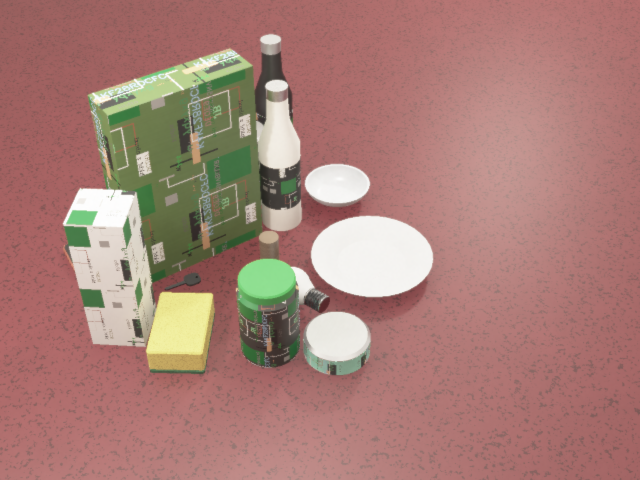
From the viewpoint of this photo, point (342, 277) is 122 centimeters away.
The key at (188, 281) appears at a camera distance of 122 centimeters.
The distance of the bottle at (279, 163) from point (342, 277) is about 18 centimeters.
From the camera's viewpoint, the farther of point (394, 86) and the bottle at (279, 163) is point (394, 86).
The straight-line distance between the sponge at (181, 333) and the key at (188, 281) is 14 centimeters.
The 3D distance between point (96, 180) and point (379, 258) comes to 49 centimeters.
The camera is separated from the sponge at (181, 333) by 109 centimeters.
